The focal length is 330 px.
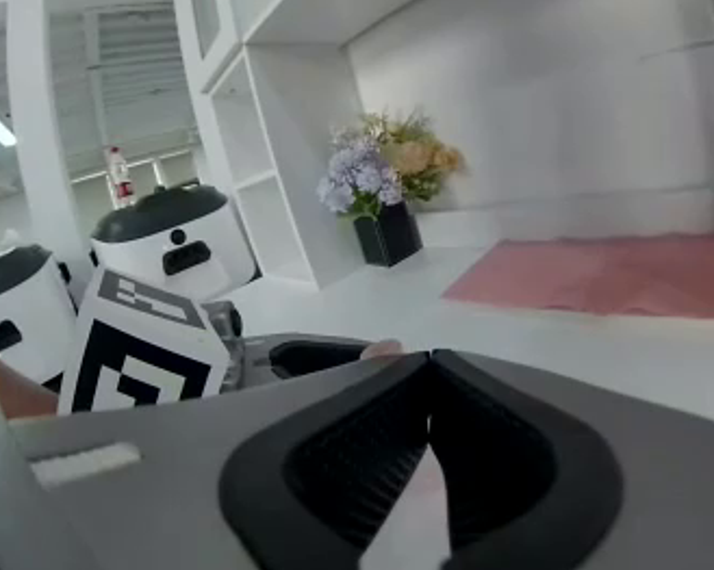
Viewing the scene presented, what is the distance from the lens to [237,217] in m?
1.385

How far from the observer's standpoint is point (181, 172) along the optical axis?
534.2 centimetres

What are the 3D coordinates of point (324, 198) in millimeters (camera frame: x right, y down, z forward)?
(-58, -143, 546)

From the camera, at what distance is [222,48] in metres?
0.542

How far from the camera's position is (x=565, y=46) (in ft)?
1.023

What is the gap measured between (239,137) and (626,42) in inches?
32.45

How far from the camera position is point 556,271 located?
38.0 centimetres

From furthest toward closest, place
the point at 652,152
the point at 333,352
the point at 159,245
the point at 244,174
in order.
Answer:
the point at 159,245
the point at 244,174
the point at 652,152
the point at 333,352

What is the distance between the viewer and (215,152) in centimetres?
147.7

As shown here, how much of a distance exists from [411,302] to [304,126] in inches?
15.66

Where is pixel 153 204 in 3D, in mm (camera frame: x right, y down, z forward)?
(-687, -229, 1037)

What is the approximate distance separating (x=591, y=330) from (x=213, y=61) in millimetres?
818

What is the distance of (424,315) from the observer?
447 mm

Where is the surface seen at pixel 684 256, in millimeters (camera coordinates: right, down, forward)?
(376, -8, 267)

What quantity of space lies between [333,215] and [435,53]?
378 millimetres

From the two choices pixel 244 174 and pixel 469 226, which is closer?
pixel 469 226

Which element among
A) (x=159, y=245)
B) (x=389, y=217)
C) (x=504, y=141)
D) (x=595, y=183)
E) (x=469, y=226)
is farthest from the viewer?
(x=159, y=245)

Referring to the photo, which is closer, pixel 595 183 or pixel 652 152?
pixel 652 152

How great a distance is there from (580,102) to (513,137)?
12.6 cm

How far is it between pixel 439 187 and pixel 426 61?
0.808 feet

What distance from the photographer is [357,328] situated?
486mm

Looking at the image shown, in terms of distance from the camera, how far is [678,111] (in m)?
0.246

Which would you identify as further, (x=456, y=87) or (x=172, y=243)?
(x=172, y=243)
